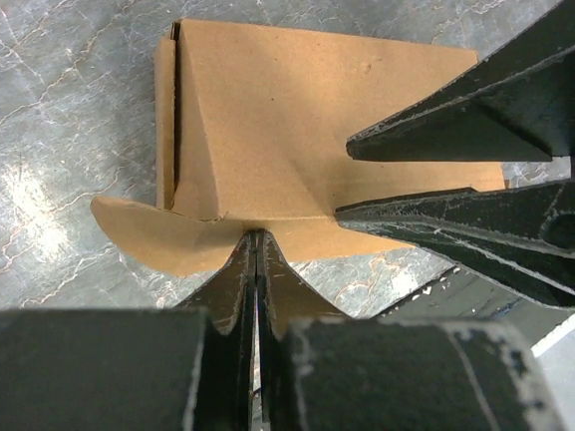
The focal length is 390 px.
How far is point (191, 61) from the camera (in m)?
0.15
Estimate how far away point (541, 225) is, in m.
0.09
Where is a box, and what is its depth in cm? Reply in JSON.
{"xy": [261, 106], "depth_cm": 15.6}
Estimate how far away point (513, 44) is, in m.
0.10
